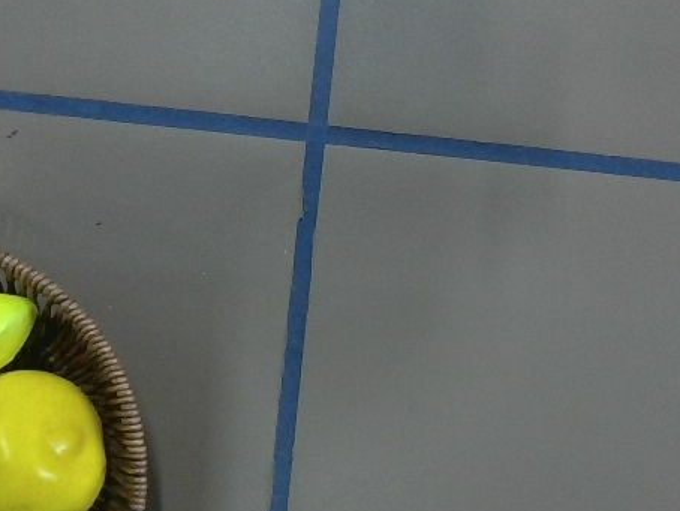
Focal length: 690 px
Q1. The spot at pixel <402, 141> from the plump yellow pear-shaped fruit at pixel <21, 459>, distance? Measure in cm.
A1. Roughly 23.5 cm.

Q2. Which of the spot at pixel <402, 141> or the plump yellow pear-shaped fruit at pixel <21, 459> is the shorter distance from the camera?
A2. The plump yellow pear-shaped fruit at pixel <21, 459> sits closer.

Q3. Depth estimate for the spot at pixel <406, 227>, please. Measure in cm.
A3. About 36.9 cm from the camera.

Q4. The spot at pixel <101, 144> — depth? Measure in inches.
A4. Close to 14.5 in.

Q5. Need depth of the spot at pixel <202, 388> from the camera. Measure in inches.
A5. Close to 14.3 in.

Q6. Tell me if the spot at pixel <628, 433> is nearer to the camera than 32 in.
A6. Yes

